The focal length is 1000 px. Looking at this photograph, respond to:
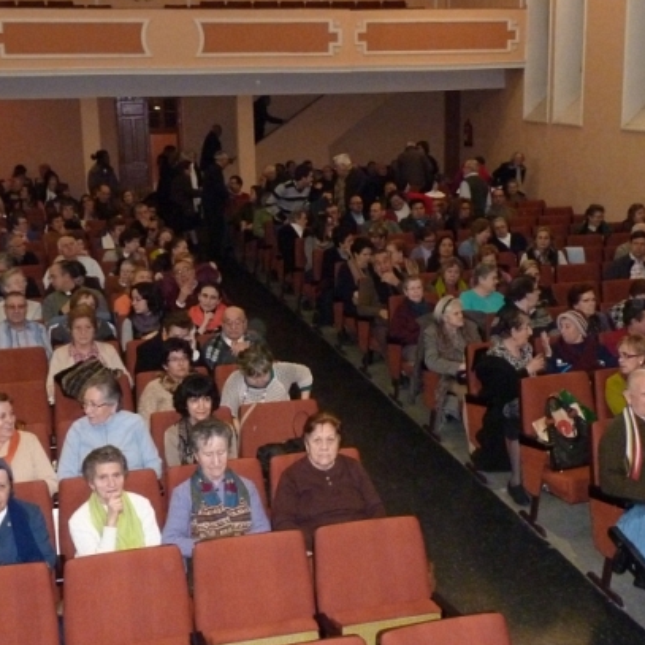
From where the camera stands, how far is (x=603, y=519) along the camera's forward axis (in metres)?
4.26

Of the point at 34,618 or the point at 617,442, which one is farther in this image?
the point at 617,442

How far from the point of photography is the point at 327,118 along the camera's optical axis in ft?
54.7

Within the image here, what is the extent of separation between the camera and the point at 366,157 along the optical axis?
17008 mm

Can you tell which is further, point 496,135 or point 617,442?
point 496,135

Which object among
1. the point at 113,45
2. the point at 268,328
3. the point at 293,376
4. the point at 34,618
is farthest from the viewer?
the point at 113,45

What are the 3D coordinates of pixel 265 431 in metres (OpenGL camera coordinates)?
(-0.27, -0.52, -4.80)

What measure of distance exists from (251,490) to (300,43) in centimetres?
928

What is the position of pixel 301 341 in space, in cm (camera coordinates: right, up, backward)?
(-18, -16, -856)

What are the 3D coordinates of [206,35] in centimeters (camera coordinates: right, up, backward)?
(-137, 340, -1193)

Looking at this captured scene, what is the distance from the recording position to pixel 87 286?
7170 millimetres

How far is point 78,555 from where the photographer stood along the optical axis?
3672 millimetres

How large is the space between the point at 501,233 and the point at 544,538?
15.0 feet

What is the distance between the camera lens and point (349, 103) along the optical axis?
658 inches

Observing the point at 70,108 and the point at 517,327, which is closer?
the point at 517,327

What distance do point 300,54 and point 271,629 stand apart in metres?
9.97

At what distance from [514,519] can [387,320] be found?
245cm

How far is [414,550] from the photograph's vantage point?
353cm

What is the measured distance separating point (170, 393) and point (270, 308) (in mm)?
4852

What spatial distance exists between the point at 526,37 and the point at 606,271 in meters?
6.11

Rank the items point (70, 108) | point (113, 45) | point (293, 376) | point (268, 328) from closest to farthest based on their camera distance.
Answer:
point (293, 376) < point (268, 328) < point (113, 45) < point (70, 108)

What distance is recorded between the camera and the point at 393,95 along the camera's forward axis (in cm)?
1663

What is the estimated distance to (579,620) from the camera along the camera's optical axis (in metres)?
4.12
